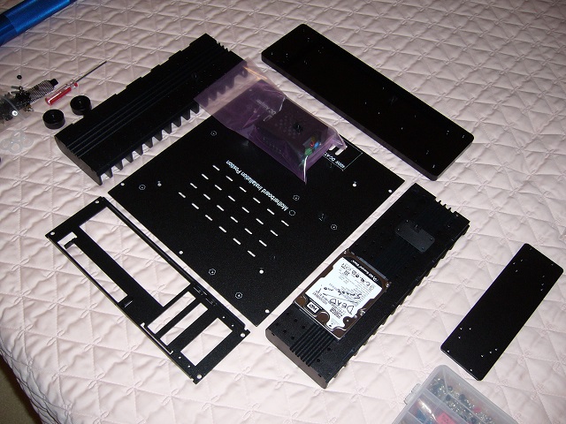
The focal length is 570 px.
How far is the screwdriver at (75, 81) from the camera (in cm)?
85.8
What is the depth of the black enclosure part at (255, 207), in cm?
77.7
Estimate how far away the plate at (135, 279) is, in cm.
68.9
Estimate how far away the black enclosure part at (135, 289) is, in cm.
68.9
